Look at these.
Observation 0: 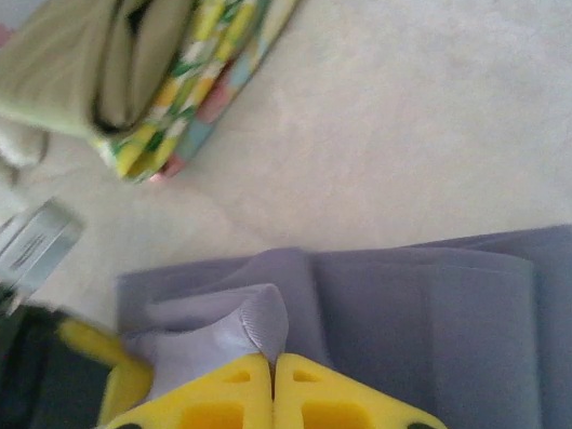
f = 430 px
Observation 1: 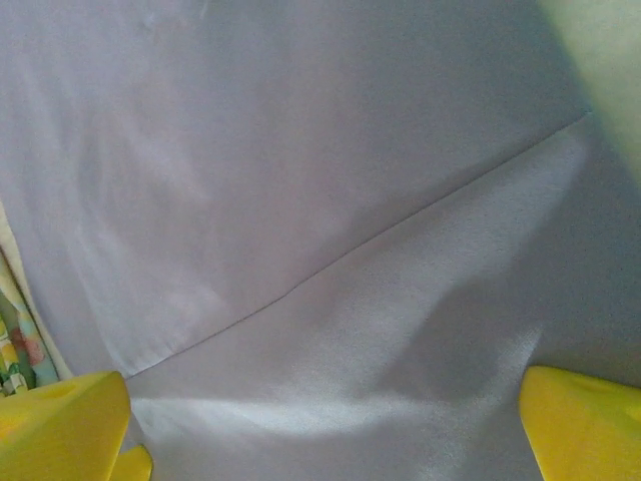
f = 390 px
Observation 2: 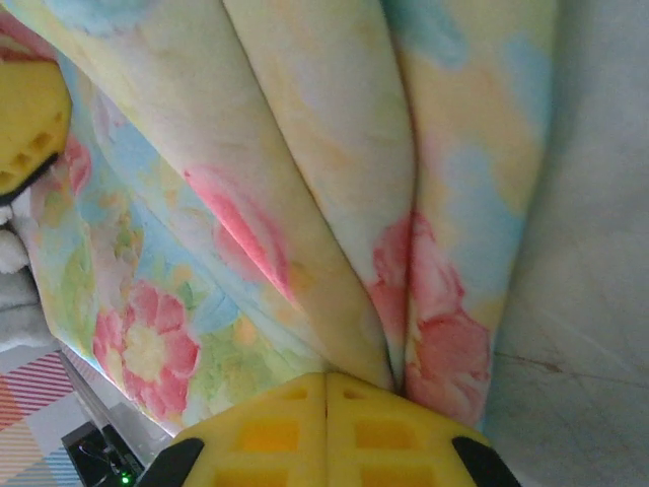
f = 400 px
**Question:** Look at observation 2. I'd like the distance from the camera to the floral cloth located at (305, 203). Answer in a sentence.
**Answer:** Relative to the camera, the floral cloth located at (305, 203) sits at a depth of 7.4 centimetres.

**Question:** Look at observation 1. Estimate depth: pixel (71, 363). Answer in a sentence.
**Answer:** Pixel (71, 363) is at a depth of 35.2 centimetres.

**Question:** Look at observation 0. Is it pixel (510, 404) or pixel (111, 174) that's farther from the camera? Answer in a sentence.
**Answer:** As for pixel (510, 404) and pixel (111, 174), the farther away is pixel (111, 174).

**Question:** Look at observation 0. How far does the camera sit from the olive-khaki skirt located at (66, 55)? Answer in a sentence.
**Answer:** The distance from the camera to the olive-khaki skirt located at (66, 55) is 29.3 centimetres.

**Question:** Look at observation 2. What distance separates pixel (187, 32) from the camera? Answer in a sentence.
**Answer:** The range from the camera to pixel (187, 32) is 6.7 centimetres.

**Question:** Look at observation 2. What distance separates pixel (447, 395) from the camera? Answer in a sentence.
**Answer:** The distance from the camera to pixel (447, 395) is 7.5 centimetres.

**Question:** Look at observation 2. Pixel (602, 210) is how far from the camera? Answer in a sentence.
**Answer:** From the lens, pixel (602, 210) is about 5.4 centimetres away.

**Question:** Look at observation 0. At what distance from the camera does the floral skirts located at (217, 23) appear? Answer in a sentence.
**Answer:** In camera coordinates, the floral skirts located at (217, 23) has a depth of 23.8 centimetres.

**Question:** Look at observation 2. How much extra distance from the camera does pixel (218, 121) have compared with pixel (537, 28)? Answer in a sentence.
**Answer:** The range offset of pixel (218, 121) beyond pixel (537, 28) is 2.1 centimetres.

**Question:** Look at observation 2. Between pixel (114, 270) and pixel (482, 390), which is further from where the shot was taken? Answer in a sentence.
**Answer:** Comparing pixel (114, 270) and pixel (482, 390), the more distant object is pixel (114, 270).

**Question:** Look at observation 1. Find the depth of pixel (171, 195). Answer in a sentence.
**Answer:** Seen from the camera, pixel (171, 195) lies at a depth of 17.9 centimetres.

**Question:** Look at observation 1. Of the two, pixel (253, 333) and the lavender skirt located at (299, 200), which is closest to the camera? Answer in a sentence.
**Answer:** Checking pixel (253, 333) against the lavender skirt located at (299, 200), the one with less depth is the lavender skirt located at (299, 200).

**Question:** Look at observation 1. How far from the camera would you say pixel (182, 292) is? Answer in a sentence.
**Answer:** Pixel (182, 292) has a depth from the camera of 19.5 centimetres.

